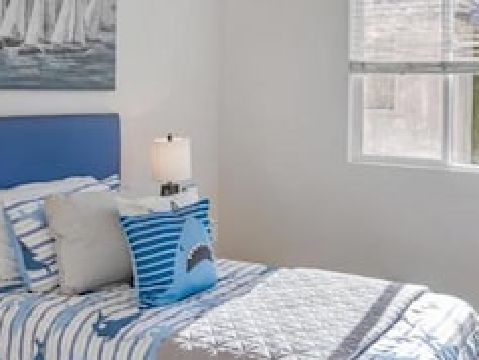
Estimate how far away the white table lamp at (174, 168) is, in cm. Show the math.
Opposite edges: (169, 133), (173, 195)
Physical size ≈ 33.2 cm
Size in pixels = √((173 - 169)² + (195 - 133)²) = 62 px
Focal length ≈ 610 px
Distance from the camera = focal length × physical size / size in pixels = 610 × 33.2 / 62 = 326.6 cm
